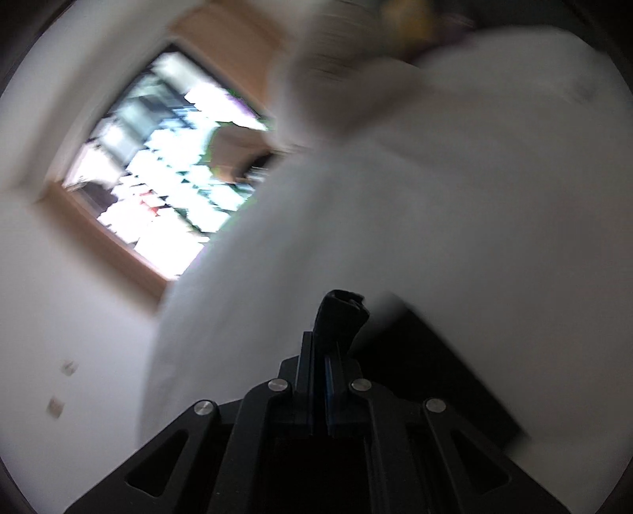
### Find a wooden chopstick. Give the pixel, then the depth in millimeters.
not in this picture

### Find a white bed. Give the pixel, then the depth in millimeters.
<454, 218>, 268 mm

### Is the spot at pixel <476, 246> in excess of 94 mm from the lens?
yes

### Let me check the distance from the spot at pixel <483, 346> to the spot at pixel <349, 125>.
766 mm

